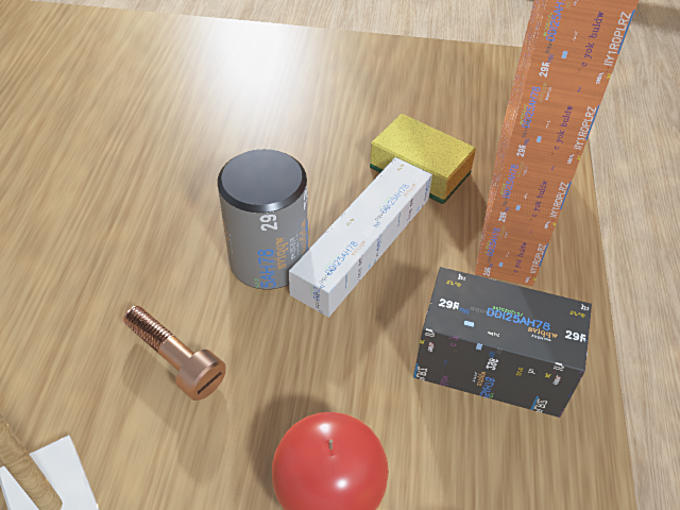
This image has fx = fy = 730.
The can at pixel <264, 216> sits 58.2 centimeters from the camera.
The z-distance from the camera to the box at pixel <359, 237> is 65.6 centimeters.
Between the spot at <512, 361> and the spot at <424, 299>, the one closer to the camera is the spot at <512, 361>.
